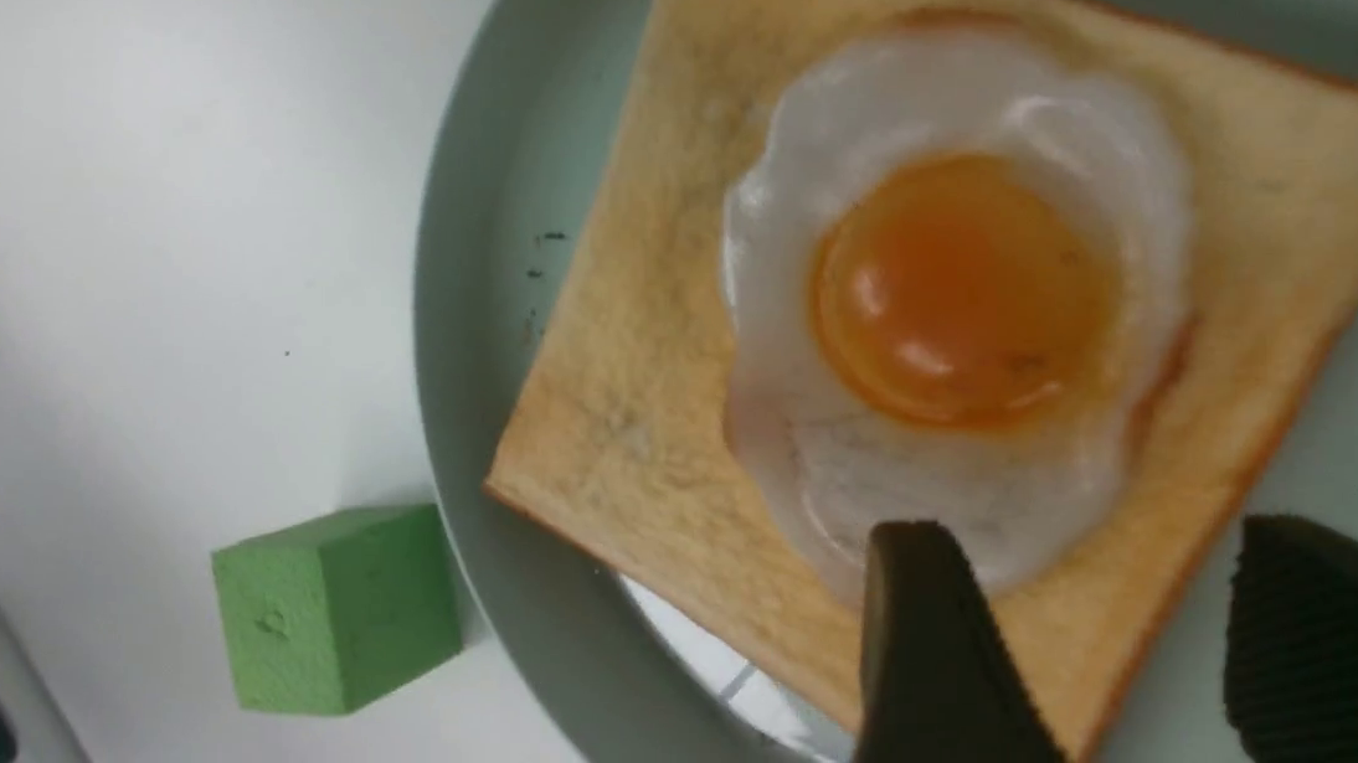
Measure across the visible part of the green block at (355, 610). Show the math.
True size: about 4.8 cm
Opposite edges: (225, 633), (452, 593)
Size in the image = sqrt((452 - 225)^2 + (633 - 593)^2) = 230 px
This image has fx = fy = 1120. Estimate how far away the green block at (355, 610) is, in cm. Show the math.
Depth = focal length * true size / size in the image = 1120 * 4.8 / 230 = 23.4 cm
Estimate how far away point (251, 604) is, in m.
0.24
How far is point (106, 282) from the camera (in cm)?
30.7
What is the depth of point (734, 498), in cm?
19.0
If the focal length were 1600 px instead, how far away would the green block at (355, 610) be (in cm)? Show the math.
Depth = focal length * true size / size in the image = 1600 * 4.8 / 230 = 33.4 cm
